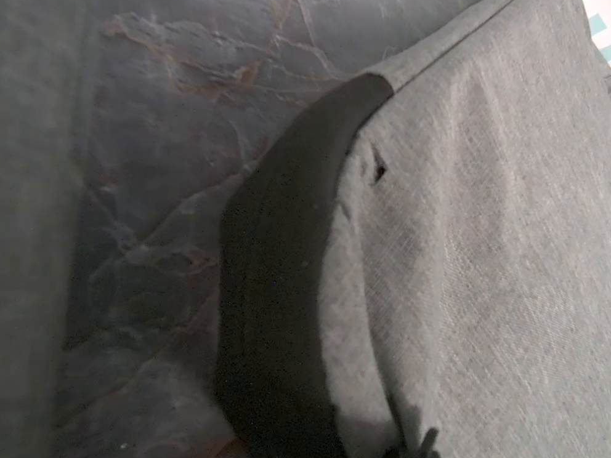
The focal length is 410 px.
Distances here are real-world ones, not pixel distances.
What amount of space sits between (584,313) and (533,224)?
5.8 centimetres

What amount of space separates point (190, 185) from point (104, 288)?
2.8 cm

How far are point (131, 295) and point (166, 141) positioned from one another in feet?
0.112

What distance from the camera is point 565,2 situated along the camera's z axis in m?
0.206

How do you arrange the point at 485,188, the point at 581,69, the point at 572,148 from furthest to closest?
1. the point at 581,69
2. the point at 572,148
3. the point at 485,188

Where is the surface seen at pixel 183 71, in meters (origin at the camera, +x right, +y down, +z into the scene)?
(-0.028, -0.036, 0.114)

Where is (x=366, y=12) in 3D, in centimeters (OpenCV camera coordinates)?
(2.4, -7.7, 15.8)

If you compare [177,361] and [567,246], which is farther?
[567,246]

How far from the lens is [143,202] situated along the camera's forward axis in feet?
0.338

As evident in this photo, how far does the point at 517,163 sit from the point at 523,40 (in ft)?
0.195

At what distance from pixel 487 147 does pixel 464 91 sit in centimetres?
1.9

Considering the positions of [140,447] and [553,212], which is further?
[553,212]

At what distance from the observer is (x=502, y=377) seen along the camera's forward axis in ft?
0.401

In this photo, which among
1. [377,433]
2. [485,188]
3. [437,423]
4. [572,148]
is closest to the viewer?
[377,433]

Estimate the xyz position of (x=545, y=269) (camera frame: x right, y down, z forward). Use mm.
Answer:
(94, 15, 144)

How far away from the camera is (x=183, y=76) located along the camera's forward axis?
11.4 cm

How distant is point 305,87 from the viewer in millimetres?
136

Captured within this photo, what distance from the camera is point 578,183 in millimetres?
178

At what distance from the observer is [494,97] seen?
5.52 inches

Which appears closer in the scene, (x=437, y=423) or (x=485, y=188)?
(x=437, y=423)

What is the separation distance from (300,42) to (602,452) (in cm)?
20.2

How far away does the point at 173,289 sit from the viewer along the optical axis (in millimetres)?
103

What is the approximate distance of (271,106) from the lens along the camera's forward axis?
0.417ft
